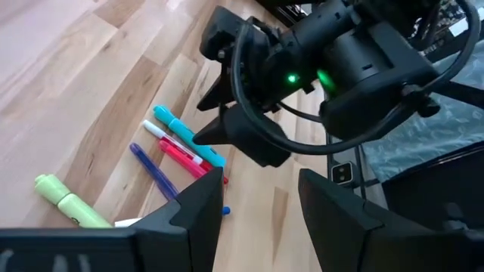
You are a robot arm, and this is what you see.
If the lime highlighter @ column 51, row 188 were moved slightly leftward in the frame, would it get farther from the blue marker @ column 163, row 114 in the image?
Yes
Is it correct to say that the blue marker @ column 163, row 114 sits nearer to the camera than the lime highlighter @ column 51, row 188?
No
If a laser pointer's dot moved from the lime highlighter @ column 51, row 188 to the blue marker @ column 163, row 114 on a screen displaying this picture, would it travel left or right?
Right
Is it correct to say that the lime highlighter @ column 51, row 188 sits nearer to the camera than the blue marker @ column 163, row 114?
Yes
